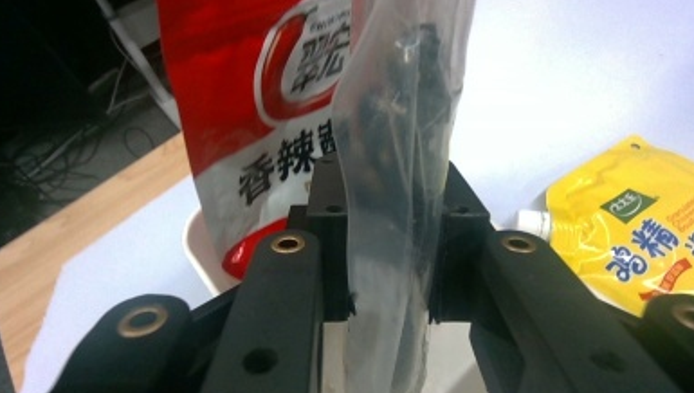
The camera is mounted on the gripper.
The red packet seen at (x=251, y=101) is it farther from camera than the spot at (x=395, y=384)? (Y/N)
Y
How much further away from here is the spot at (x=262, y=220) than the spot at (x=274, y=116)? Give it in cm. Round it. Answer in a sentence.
The additional distance from the camera to the spot at (x=262, y=220), beyond the spot at (x=274, y=116), is 3 cm.
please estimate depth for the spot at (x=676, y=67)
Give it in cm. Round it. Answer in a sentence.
Along the camera's viewing axis, the spot at (x=676, y=67) is 35 cm out.
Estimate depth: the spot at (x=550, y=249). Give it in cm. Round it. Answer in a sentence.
From the lens, the spot at (x=550, y=249) is about 8 cm away.
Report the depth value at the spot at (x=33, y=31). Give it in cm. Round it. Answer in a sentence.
From the lens, the spot at (x=33, y=31) is about 128 cm away.
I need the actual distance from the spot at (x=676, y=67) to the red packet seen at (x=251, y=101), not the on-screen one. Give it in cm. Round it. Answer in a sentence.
distance from the spot at (x=676, y=67) to the red packet seen at (x=251, y=101) is roughly 40 cm
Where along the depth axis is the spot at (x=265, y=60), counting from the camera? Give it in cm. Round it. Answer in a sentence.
The distance between the lens and the spot at (x=265, y=60) is 16 cm.
